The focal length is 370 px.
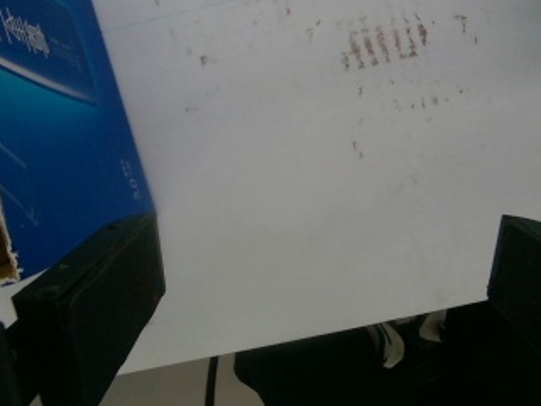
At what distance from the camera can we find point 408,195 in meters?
0.31

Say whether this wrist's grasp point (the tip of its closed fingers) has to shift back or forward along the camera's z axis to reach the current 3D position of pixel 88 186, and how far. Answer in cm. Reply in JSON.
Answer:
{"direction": "forward", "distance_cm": 12.0}

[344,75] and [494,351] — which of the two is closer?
[344,75]

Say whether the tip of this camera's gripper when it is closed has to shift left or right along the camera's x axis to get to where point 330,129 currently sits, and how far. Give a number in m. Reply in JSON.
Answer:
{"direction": "right", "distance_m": 0.036}

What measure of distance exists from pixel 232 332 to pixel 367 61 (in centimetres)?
26.6

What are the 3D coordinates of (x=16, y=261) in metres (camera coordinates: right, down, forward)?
(-0.111, 0.026, 0.165)

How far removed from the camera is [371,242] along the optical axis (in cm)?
32.1

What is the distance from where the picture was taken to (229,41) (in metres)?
0.30

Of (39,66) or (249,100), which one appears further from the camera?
(249,100)

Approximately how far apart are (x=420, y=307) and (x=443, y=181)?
0.12 meters

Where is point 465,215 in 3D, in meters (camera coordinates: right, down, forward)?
(0.171, 0.011, 0.313)

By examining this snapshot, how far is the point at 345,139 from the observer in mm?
309

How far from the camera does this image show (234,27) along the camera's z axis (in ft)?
0.99

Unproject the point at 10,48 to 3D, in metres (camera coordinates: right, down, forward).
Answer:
(-0.133, -0.079, 0.193)

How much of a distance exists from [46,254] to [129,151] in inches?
5.45

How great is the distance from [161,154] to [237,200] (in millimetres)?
76

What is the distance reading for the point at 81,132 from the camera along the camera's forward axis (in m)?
0.24

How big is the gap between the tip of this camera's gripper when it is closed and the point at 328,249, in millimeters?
217

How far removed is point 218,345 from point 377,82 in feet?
0.90

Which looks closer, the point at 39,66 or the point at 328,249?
the point at 39,66

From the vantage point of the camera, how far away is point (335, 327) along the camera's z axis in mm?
334

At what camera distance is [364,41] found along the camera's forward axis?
0.30 meters

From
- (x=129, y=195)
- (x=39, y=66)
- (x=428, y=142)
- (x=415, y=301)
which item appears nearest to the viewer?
(x=39, y=66)

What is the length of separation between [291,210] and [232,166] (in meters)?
0.06

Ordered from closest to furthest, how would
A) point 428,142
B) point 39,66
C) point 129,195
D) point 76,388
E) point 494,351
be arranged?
point 76,388, point 39,66, point 129,195, point 428,142, point 494,351

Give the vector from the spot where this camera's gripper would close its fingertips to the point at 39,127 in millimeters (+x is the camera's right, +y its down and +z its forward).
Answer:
(-138, -48, 88)

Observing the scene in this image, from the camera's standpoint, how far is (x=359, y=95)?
0.996 feet
